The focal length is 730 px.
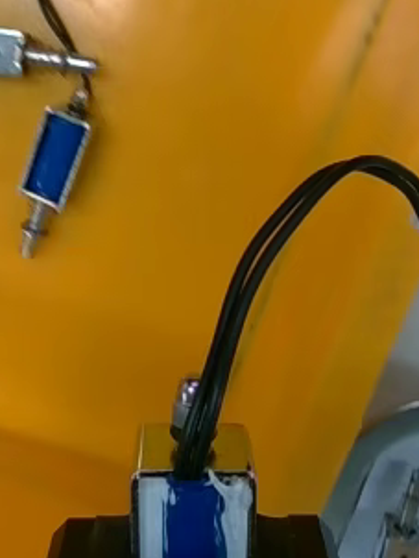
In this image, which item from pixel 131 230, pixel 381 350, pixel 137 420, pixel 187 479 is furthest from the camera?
pixel 137 420

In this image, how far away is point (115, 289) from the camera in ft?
0.828

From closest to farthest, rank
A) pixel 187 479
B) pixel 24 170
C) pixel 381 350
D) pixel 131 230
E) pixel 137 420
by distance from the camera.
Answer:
1. pixel 187 479
2. pixel 381 350
3. pixel 24 170
4. pixel 131 230
5. pixel 137 420

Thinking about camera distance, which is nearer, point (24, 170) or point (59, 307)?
point (24, 170)

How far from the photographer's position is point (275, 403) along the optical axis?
0.712 feet

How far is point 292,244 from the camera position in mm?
249

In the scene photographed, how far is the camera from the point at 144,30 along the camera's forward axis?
0.739 ft

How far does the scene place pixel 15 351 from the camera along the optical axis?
25.8 cm

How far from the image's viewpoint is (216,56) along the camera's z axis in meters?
0.229

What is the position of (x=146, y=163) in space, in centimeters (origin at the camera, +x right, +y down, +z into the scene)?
(-2.1, -3.9, 23.9)

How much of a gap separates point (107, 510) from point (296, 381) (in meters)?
0.089

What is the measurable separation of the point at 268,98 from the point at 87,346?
0.106 metres

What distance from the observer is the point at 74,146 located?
0.220 metres

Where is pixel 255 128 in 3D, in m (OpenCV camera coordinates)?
(0.015, -0.050, 0.237)

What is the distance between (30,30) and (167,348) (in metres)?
0.117

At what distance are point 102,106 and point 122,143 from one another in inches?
0.54

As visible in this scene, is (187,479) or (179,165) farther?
(179,165)

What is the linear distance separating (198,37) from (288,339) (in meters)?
0.099

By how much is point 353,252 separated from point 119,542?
0.375 feet

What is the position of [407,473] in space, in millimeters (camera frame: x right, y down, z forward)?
(73, 72, 280)

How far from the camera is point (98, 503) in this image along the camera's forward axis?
254mm

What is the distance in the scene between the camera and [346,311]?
0.619 ft

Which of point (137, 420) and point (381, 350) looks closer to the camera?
point (381, 350)
